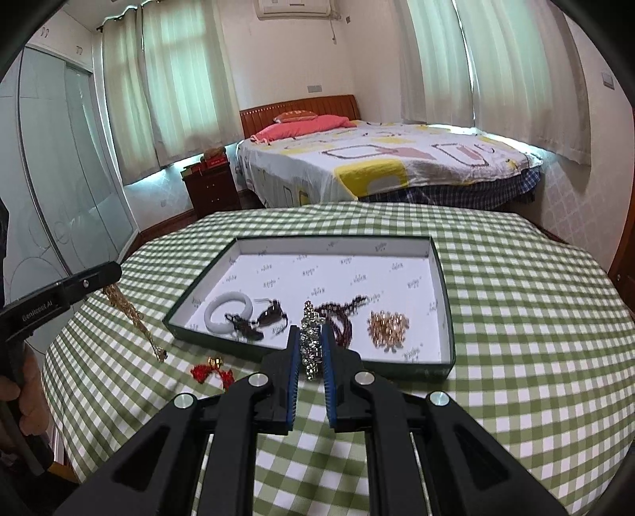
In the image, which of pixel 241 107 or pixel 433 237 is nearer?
pixel 433 237

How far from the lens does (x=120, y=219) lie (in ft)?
6.11

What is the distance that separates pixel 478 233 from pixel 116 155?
283.6 centimetres

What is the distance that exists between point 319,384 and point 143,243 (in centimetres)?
260.5

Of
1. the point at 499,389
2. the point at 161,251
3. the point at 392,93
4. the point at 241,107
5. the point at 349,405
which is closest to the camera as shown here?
the point at 349,405

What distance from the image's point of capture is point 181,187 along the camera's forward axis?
7.208 ft

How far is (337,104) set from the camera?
7.624 feet

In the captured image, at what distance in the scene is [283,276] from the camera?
360 millimetres

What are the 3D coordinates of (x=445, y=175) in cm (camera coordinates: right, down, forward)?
(45.3, -32.5, 67.0)

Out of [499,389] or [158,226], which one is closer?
[499,389]

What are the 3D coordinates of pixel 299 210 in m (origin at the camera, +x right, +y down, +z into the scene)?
(-0.025, -0.148, 0.568)

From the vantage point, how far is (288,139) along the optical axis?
167.4 centimetres

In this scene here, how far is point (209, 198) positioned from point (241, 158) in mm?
473

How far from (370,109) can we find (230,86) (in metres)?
1.53

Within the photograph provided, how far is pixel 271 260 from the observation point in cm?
40.0

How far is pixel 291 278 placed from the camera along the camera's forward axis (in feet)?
1.16

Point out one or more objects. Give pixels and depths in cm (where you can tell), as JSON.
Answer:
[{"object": "silver rhinestone bracelet", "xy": [310, 349]}, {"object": "red knot charm", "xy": [209, 368], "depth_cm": 24.0}, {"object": "white bangle", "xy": [230, 316]}, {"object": "dark cord bracelet", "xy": [262, 322]}]

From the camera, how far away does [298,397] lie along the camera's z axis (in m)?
0.21
